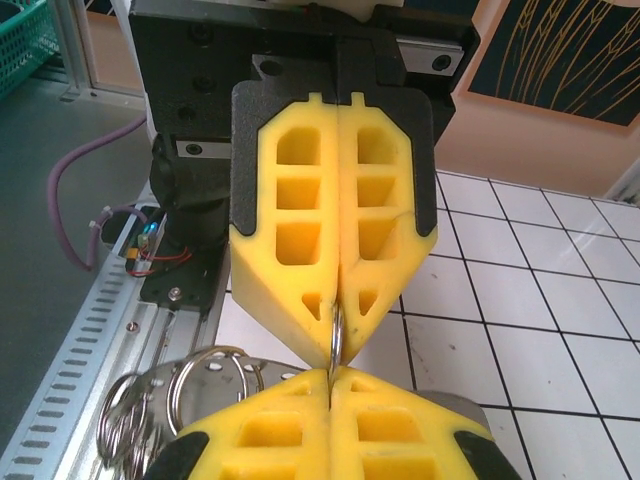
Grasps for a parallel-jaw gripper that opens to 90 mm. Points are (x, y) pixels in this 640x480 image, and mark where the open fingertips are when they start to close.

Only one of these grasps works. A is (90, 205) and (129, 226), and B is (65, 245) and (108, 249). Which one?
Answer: A

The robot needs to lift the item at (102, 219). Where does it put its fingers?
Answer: [[94, 212], [117, 224]]

